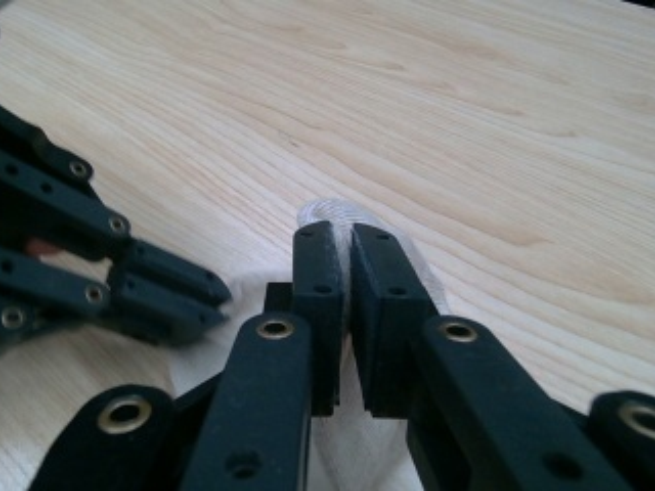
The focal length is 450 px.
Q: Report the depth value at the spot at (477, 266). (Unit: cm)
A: 20.0 cm
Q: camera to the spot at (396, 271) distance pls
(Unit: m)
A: 0.079 m
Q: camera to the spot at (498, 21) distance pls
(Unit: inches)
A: 14.6 in
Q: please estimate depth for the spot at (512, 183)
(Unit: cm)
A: 23.9 cm
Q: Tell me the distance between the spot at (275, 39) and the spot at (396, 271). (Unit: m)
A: 0.303 m
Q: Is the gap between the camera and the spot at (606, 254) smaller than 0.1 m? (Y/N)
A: N
